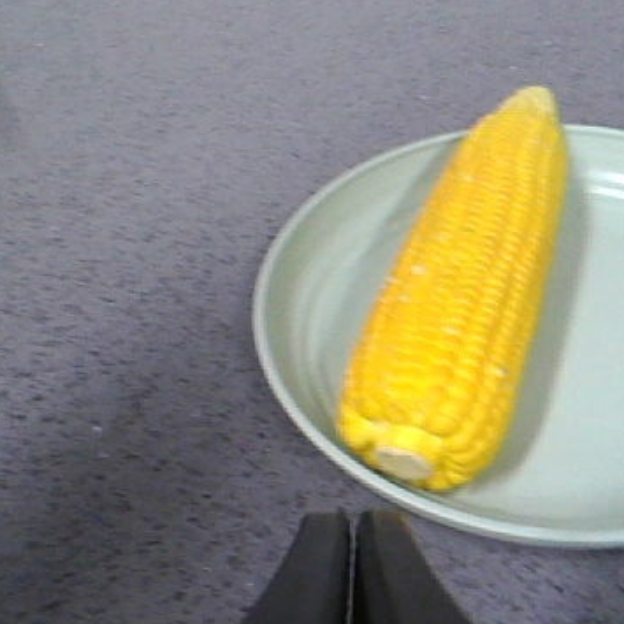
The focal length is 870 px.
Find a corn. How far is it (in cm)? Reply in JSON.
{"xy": [428, 403], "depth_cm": 24.4}
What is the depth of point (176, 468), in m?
0.275
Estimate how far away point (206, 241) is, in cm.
35.2
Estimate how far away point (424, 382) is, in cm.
24.7
